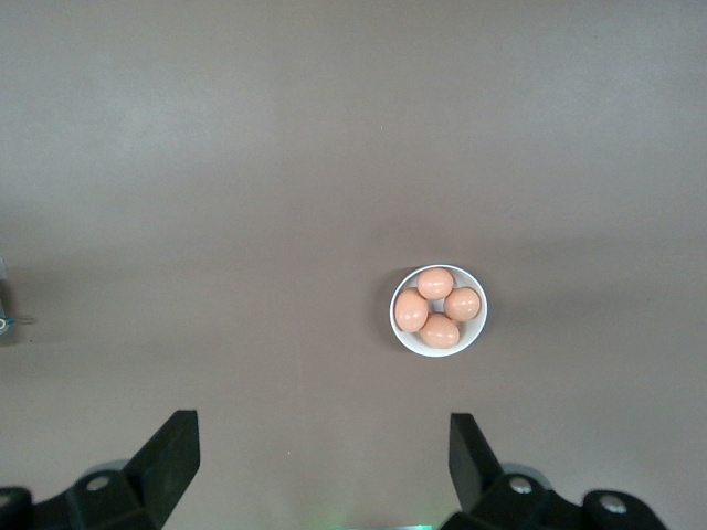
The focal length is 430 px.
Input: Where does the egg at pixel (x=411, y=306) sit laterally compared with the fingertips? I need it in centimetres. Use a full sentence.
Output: Relative to the jaws, the side-to-side position of the egg at pixel (x=411, y=306) is 8.1 centimetres right.
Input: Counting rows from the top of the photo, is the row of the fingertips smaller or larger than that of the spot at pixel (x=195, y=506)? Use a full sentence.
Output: The row number is smaller for the fingertips.
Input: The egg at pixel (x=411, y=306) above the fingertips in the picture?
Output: Yes.
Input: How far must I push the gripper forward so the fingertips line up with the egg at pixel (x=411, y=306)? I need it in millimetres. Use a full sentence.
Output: Counting only the direction the gripper points, the egg at pixel (x=411, y=306) is ahead of the jaw tips by 351 millimetres.
